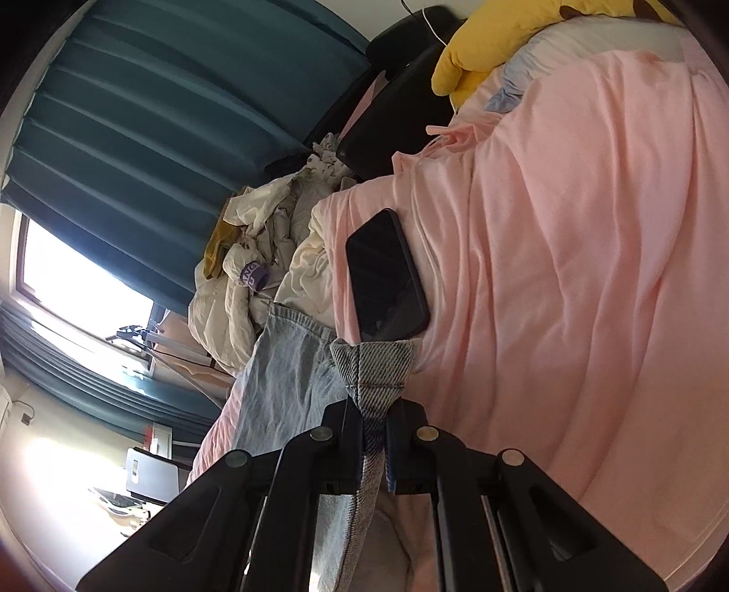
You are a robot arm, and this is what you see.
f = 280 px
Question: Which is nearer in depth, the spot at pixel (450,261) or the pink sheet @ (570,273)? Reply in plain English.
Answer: The nearer one is the pink sheet @ (570,273).

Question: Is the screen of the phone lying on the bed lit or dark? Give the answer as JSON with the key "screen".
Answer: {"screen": "dark"}

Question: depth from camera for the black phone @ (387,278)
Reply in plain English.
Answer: The depth is 26.1 cm.

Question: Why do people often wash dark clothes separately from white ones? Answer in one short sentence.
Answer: Dye from dark clothes can run and stain the white ones.

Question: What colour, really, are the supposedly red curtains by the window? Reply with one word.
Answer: Blue

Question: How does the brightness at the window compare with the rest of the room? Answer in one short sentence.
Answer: The window is overexposed to white, while the rest of the room is much dimmer.

